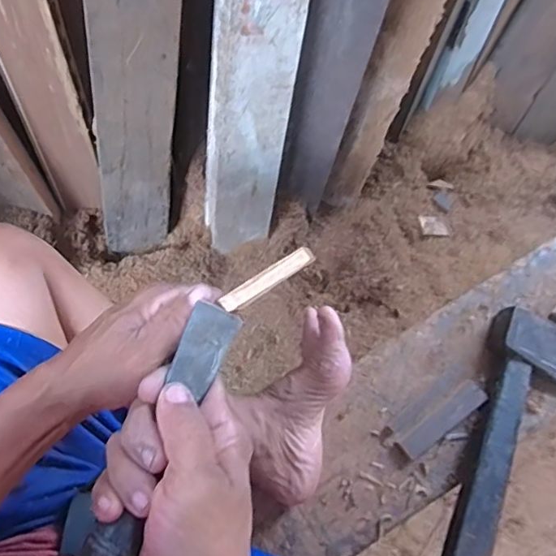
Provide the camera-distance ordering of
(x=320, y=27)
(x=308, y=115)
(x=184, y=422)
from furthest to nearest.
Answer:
1. (x=308, y=115)
2. (x=320, y=27)
3. (x=184, y=422)

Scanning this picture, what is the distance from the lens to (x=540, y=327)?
2.437 feet

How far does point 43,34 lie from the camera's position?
72.0 cm

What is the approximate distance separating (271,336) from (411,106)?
59.1 cm

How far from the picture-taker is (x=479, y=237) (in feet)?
4.432

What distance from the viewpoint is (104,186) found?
91.6 cm

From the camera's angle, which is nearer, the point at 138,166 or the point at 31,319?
the point at 31,319

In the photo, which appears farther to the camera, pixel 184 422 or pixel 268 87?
pixel 268 87

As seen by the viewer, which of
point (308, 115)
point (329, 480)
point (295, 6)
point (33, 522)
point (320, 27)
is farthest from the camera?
point (308, 115)

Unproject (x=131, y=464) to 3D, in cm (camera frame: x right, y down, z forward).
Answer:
(-8.3, 10.4, 30.2)

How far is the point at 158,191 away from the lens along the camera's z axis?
3.188 feet

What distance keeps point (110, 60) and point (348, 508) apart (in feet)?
2.119

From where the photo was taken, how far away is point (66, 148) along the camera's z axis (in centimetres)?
90.8

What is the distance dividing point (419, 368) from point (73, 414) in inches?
18.99

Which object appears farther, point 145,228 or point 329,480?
point 145,228

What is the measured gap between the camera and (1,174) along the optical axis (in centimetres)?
87.9

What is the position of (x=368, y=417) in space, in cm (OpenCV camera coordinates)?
(10.6, 17.0, 70.7)

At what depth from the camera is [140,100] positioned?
30.93 inches

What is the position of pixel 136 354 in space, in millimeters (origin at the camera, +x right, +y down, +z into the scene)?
(-87, 46, 324)

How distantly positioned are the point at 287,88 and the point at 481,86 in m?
0.631

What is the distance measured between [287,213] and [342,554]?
66.2 cm

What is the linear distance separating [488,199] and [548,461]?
2.013 ft

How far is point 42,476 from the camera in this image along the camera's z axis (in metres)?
0.484
